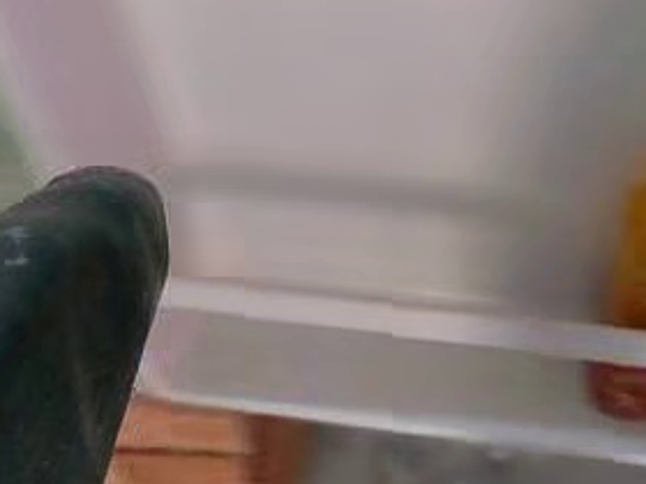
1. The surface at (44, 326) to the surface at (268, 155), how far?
49.1 cm
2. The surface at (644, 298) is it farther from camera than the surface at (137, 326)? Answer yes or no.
yes
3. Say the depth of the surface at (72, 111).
45.6 cm
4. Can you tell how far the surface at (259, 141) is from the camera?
55.2 cm
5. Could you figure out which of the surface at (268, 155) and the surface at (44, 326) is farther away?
the surface at (268, 155)
